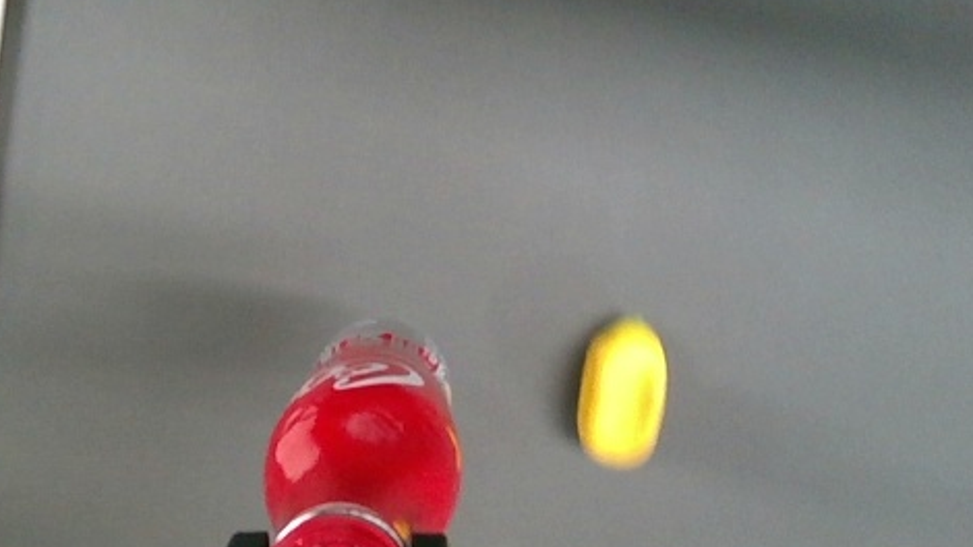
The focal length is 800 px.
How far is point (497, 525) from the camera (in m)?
0.54
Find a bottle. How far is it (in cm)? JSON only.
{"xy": [361, 475], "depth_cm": 17.1}
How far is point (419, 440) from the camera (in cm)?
18.4
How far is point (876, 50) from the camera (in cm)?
45.7
